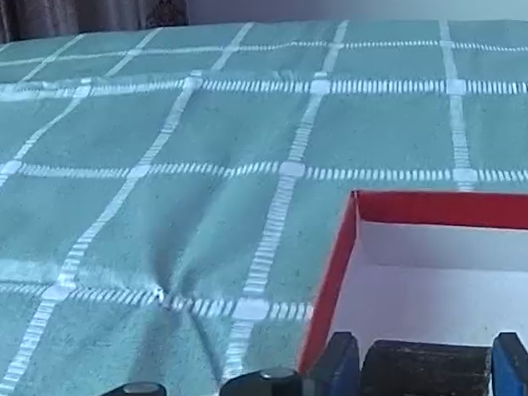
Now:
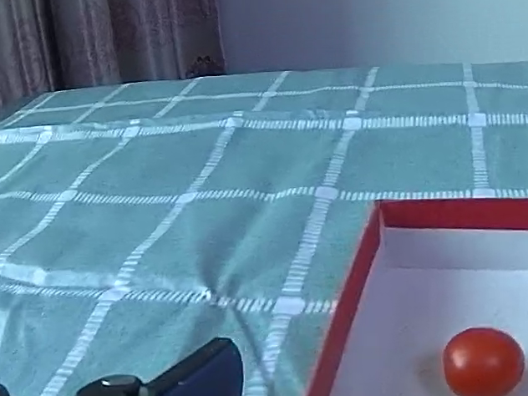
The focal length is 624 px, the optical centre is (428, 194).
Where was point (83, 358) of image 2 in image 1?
[25, 371]
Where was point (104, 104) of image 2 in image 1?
[56, 58]
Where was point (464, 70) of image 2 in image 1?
[441, 28]
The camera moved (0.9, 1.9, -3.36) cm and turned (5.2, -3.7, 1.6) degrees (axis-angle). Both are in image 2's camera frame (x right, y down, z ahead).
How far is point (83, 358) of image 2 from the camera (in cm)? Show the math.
In image 1: (25, 371)
Lens distortion: too large to triangulate
Depth ~ 23.0 cm
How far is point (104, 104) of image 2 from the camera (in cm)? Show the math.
In image 1: (56, 58)
Lens distortion: too large to triangulate
Depth ~ 55.6 cm
